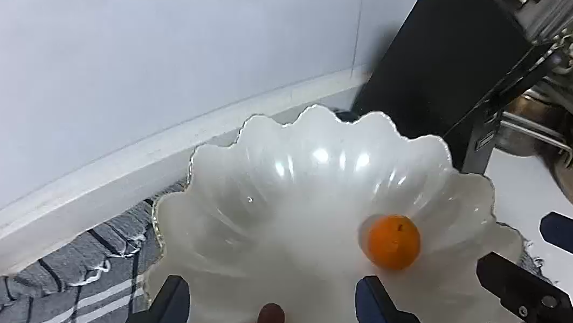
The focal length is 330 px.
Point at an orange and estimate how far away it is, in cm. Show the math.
Position in the image: (394, 242)
Edge pixels: (387, 269), (399, 215)
Size in pixels = sqrt((399 - 387)**2 + (269 - 215)**2) = 55 px
Real size ~ 4.5 cm
Depth = focal length * real size / size in pixels = 330 * 4.5 / 55 = 27.0 cm
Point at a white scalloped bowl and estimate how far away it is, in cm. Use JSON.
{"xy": [265, 222], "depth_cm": 29.7}
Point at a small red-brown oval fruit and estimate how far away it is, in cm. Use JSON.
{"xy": [271, 318], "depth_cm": 22.9}
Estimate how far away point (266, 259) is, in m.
0.276
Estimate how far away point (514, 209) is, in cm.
31.8
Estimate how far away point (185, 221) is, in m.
0.250
